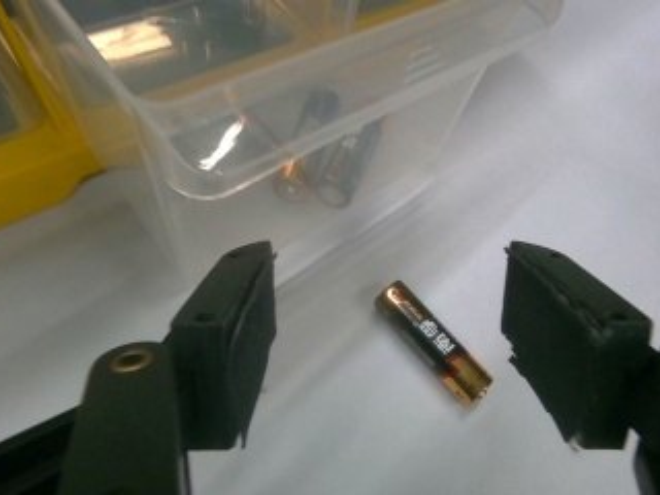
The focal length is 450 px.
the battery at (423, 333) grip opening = 1.3 cm
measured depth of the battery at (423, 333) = 15.8 cm
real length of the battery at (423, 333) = 4.9 cm
